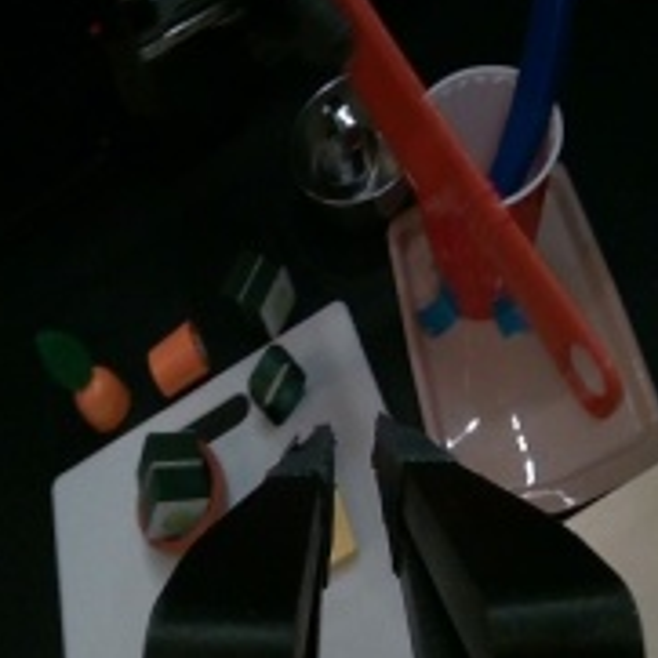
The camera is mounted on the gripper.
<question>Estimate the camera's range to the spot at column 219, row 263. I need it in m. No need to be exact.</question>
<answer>Estimated at 0.55 metres.</answer>
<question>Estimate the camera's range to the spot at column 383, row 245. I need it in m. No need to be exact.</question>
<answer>Estimated at 0.50 metres.</answer>
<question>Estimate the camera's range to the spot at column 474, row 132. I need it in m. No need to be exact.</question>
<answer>Estimated at 0.41 metres.</answer>
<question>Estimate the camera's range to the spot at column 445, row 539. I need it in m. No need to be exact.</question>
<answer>Estimated at 0.09 metres.</answer>
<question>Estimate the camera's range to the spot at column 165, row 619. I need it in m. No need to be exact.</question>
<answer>Estimated at 0.07 metres.</answer>
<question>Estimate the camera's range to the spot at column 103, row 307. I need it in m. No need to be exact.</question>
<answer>Estimated at 0.57 metres.</answer>
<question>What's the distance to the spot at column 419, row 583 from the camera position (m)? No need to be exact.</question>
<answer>I'd estimate 0.11 metres.</answer>
